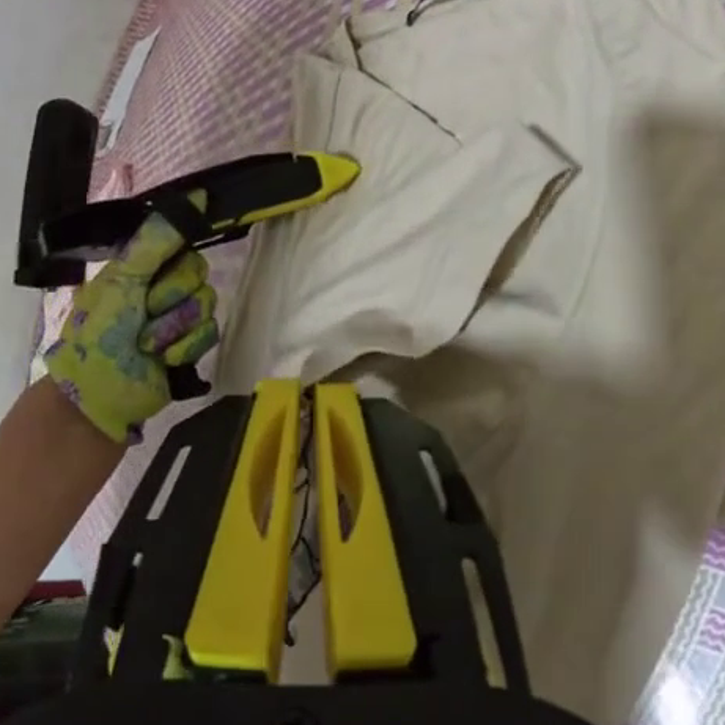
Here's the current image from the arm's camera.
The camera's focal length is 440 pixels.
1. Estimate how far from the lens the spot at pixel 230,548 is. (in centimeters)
approx. 6.9 centimeters
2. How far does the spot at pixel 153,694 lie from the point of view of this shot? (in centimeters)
approx. 4.1 centimeters
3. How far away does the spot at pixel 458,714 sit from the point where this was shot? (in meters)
approx. 0.044 meters
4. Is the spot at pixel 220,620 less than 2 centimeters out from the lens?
no
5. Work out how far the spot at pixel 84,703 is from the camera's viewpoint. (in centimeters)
approx. 3.8 centimeters
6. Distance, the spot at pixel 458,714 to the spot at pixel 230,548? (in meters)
approx. 0.045 meters
